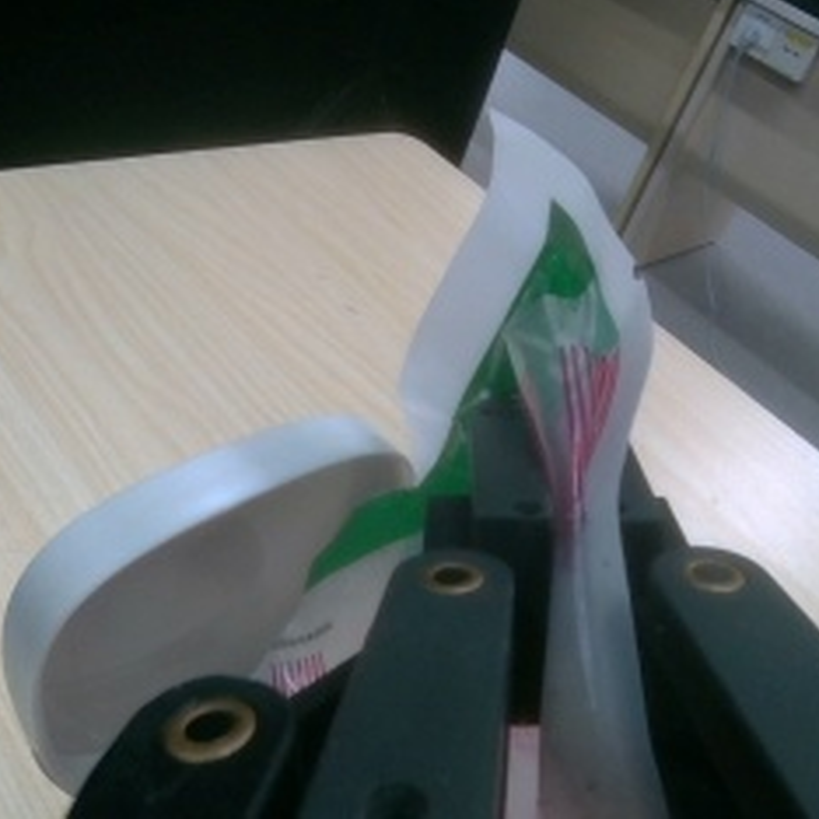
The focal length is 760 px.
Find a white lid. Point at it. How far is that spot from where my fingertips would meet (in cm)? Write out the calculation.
Where the fingertips would meet: pixel (525, 443), depth ≈ 11.2 cm
White lid: pixel (152, 600), depth ≈ 11.2 cm
Forward = object depth − fingertip depth = 11.2 − 11.2 = 0.0 cm
Right of the fingertips ≈ -5.5 cm
Down from the fingertips ≈ 2.3 cm
Straight-line distance = √(forward² + right² + down²) = √(0.0² + (-5.5)² + 2.3²) = 6.0 cm
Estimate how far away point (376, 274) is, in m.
0.488
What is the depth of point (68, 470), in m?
0.317
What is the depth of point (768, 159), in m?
1.631
